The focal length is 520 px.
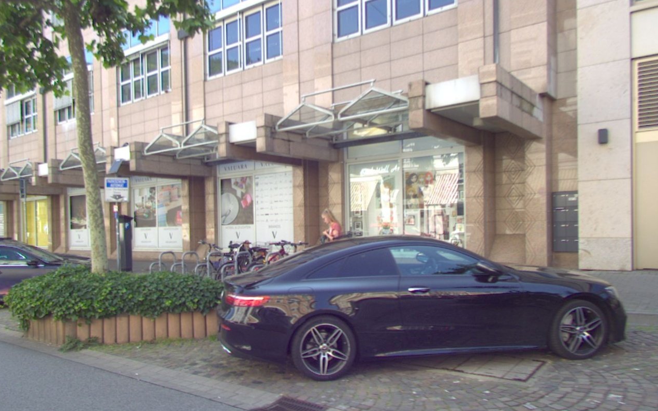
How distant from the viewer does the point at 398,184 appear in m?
15.0

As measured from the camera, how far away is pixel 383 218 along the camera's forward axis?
597 inches

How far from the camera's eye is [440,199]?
46.8 feet

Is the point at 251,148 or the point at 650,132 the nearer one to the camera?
the point at 650,132

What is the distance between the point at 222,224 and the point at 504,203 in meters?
9.51

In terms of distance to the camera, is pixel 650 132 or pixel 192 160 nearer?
pixel 650 132

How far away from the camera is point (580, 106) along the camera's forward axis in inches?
463

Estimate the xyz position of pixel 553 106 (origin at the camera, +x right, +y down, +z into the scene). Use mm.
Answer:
(5031, -2166, 12543)

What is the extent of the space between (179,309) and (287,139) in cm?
689

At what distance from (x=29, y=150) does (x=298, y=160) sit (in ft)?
58.1

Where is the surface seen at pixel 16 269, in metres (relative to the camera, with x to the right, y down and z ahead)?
(-6.82, 1.34, 10.55)

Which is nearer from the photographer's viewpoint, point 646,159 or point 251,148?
point 646,159

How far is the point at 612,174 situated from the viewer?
11.4 metres

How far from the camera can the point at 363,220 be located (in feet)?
50.5

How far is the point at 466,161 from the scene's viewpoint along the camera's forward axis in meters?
13.2

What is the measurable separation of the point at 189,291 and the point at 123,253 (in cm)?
1556

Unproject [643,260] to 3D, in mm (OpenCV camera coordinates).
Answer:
(6313, 1112, 11236)

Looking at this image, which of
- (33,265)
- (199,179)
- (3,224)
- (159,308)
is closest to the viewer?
(159,308)

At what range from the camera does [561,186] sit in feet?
40.7

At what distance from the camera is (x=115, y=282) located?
7.84m

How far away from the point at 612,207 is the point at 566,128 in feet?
6.73

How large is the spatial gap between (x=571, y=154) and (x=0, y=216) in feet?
97.8

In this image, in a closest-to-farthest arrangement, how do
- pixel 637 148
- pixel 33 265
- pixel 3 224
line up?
pixel 33 265
pixel 637 148
pixel 3 224
